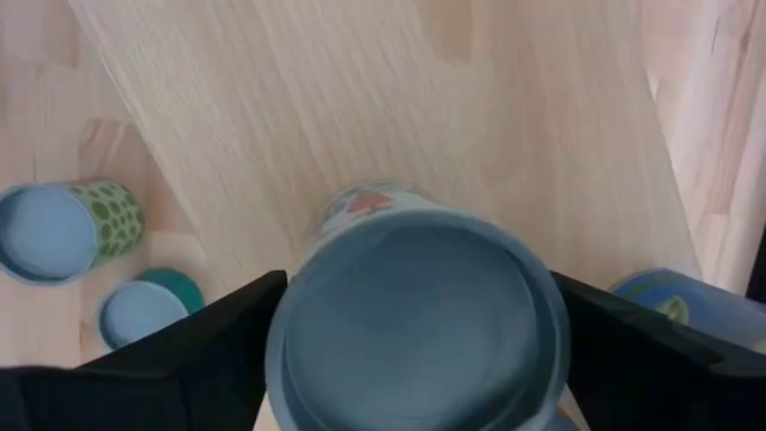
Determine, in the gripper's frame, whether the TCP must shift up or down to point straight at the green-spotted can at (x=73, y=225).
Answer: Down.
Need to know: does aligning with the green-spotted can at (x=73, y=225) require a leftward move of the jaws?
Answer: Yep.
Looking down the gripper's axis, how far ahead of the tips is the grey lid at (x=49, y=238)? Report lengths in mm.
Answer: 123 mm.
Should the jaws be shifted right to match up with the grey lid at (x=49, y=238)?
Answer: Nope.
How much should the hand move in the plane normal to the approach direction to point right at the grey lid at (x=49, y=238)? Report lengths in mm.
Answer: Left: 217 mm; down: 41 mm.
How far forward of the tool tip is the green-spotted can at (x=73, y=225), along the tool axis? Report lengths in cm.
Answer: 12.6 cm.
